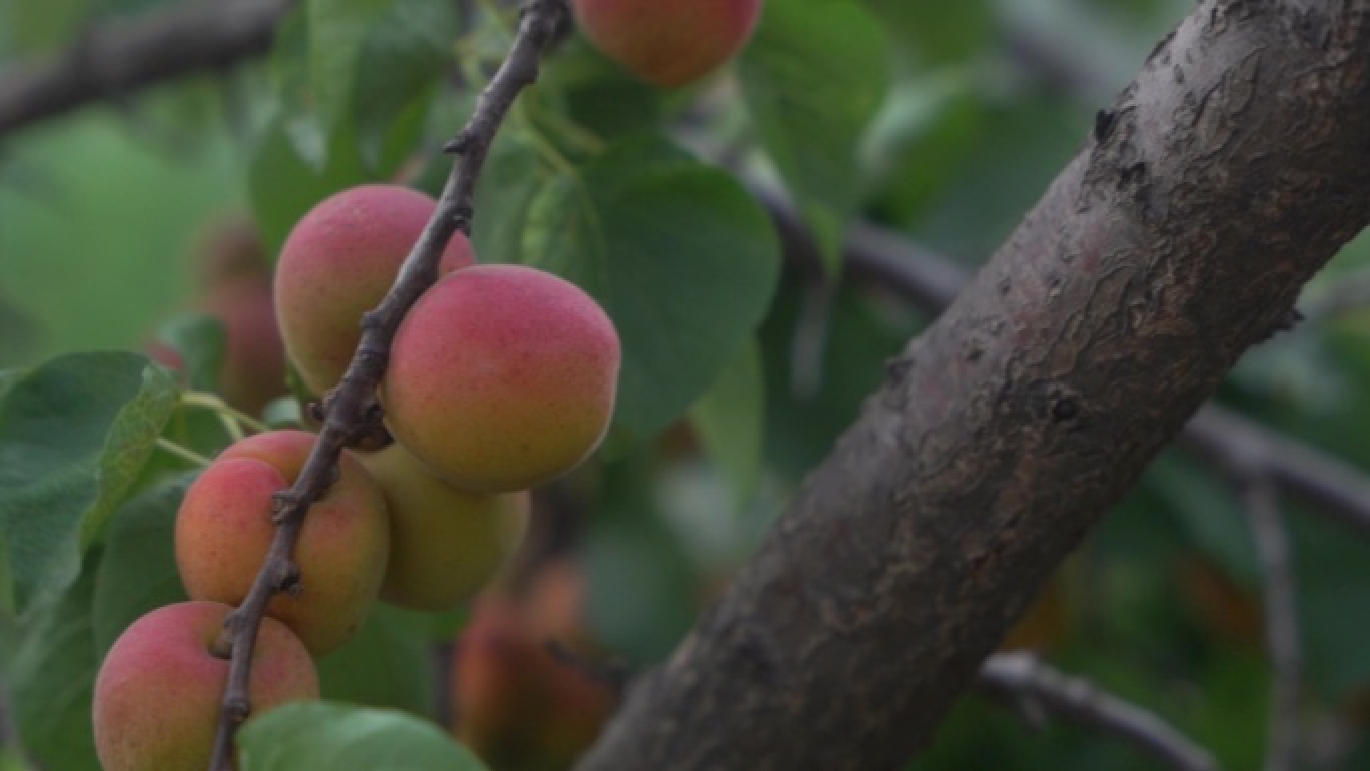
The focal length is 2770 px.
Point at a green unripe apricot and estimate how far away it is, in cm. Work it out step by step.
Pixel: (441, 533)
Edges: (373, 453), (483, 585)
Apparent size = √((483 - 373)² + (585 - 453)²) = 172 px
True size ≈ 3.3 cm
Distance = focal length · true size / apparent size = 2770 · 3.3 / 172 = 53.1 cm
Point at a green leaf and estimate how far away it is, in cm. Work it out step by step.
Pixel: (657, 267)
Edges: (613, 147), (702, 391)
Apparent size = √((702 - 613)² + (391 - 147)²) = 260 px
True size ≈ 5.7 cm
Distance = focal length · true size / apparent size = 2770 · 5.7 / 260 = 60.7 cm
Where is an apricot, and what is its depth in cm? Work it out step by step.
Pixel: (501, 377)
Edges: (387, 425), (613, 329)
Apparent size = √((613 - 387)² + (425 - 329)²) = 246 px
True size ≈ 4.4 cm
Distance = focal length · true size / apparent size = 2770 · 4.4 / 246 = 49.5 cm
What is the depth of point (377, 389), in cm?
50.4
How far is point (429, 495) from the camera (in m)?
0.526
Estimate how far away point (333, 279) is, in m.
0.526
